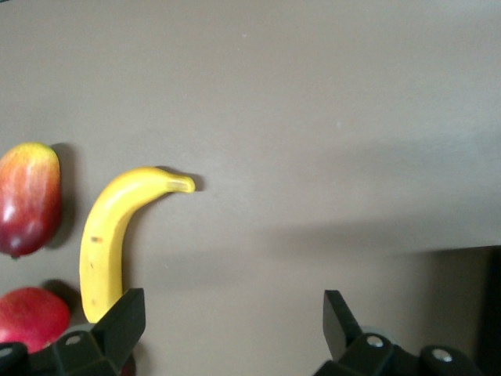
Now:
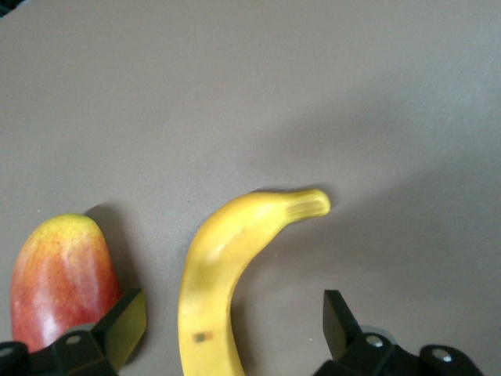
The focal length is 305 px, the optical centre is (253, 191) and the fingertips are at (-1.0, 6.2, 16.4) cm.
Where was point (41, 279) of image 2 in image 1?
[10, 177]
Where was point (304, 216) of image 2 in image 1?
[176, 190]
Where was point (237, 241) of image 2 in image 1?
[132, 193]
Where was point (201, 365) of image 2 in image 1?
[90, 255]
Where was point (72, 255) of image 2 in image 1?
[33, 169]
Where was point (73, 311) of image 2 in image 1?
[25, 201]
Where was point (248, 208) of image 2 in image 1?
[145, 176]
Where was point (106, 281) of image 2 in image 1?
[51, 191]
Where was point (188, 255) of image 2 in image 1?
[103, 192]
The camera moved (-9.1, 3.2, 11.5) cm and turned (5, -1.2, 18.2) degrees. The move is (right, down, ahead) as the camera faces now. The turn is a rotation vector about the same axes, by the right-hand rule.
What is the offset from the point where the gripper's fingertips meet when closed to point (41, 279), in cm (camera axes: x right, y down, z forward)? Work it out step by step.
Same point in image 1: (10, 177)
Lens distortion: small, but the parallax is too slight for a reliable depth
Depth by eye ≈ 17.8 cm
Right of the camera ≈ -12.6 cm
Down from the camera ≈ 5.2 cm
Offset = (right, down, depth) - fingertips = (-12.6, 5.2, 17.8) - (-1.0, 6.2, 16.4) = (-11.6, -1.0, 1.4) cm
Between the fingers? no
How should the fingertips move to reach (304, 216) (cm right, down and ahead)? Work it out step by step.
Same point in image 1: (176, 190)
Lens distortion: small
With the camera's turn undone = (176, 190) rotated by (-5, 1.2, -18.2) degrees = (190, 239)
Disparity in x = 190 - 304 = -114 px
Pixels from centre = 190 - 253 = -63 px
Depth = (focal length × move right - pixels from centre × move ahead) / disparity = (305 × (-9.1) - (-63) × 11.5) / (-114) = (-2775.5 - (-724.5)) / (-114) = -2051 / (-114) = 18.0 cm
Right of the camera = (x - centre x) × depth / focal length = (304 - 253) × 18.0 / 305 = 3.0 cm
Down from the camera = (y - centre y) × depth / focal length = (216 - 191) × 18.0 / 305 = 1.5 cm
Offset = (right, down, depth) - fingertips = (3.0, 1.5, 18.0) - (-1.0, 6.2, 16.4) = (4.0, -4.7, 1.6) cm
Between the fingers? no
